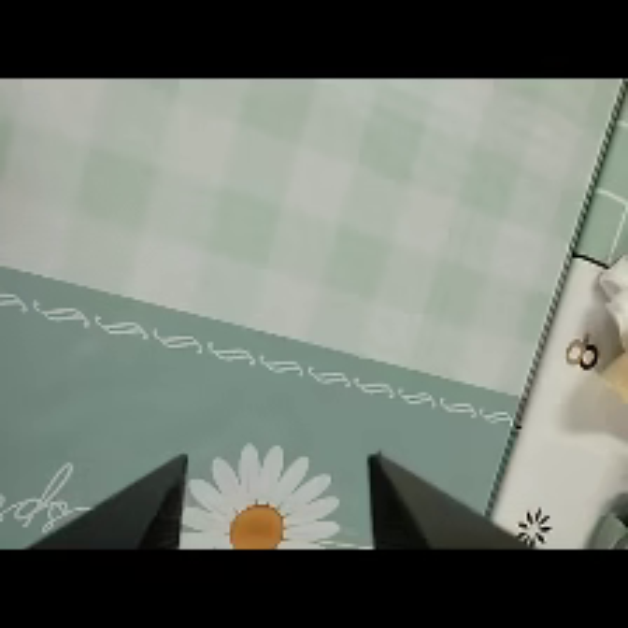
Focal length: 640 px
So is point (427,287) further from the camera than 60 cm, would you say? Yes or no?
No.
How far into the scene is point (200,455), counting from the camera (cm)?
It's 42.3 cm away.
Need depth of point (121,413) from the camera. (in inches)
Somewhere near 15.8 in.
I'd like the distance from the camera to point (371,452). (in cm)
The depth is 46.2 cm.
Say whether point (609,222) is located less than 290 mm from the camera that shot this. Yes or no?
No.
